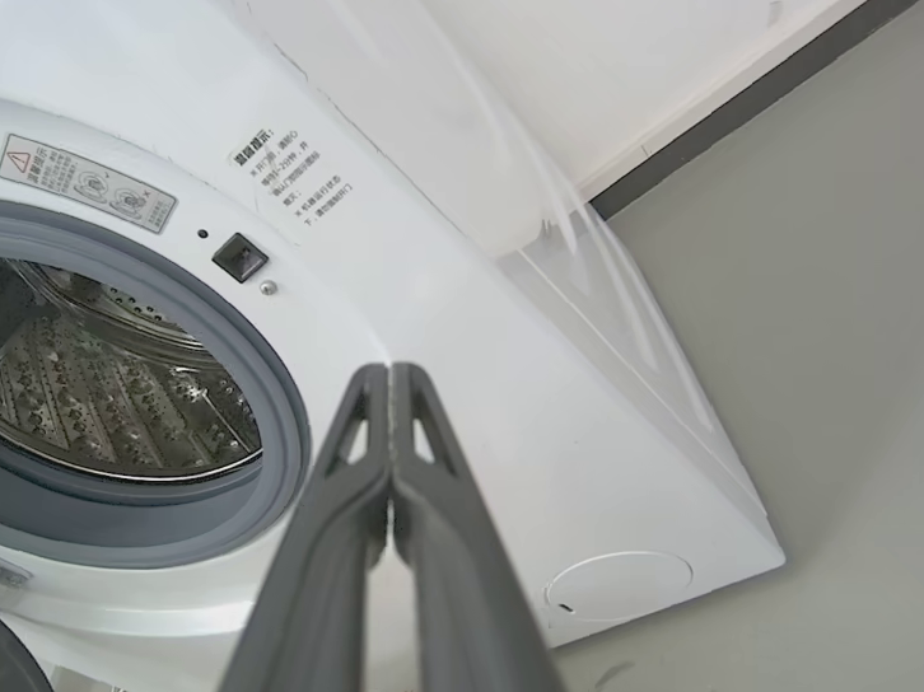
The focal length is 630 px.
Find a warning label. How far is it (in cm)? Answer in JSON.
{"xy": [37, 164], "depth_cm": 30.0}
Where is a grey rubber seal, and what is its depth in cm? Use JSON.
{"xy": [60, 514], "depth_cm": 53.6}
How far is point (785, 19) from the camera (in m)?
0.761
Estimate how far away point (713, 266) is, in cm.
74.8
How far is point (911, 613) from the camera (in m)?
0.420
